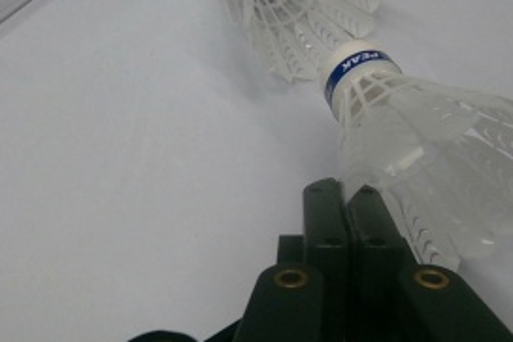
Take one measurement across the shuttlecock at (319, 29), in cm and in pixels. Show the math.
Real span ~ 6.3 cm
Opposite edges: (244, 29), (372, 29)
Span in pixels = 372 - 244 = 128 px
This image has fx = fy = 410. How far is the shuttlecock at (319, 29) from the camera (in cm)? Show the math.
Distance from the camera = focal length * real span / span in pixels = 410 * 6.3 / 128 = 20.2 cm
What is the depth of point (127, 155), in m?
0.183
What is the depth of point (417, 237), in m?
0.123
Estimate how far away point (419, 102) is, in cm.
11.9
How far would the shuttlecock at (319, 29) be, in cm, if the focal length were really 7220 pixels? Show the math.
Distance from the camera = focal length * real span / span in pixels = 7220 * 6.3 / 128 = 355.4 cm
